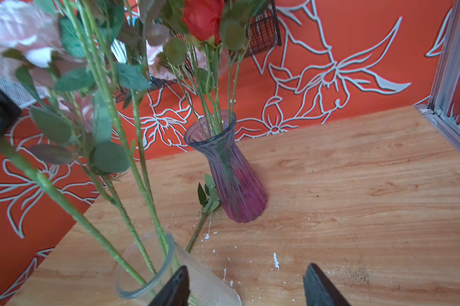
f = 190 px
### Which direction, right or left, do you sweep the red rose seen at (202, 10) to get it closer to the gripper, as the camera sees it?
right

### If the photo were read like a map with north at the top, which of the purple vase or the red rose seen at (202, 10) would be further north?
the red rose

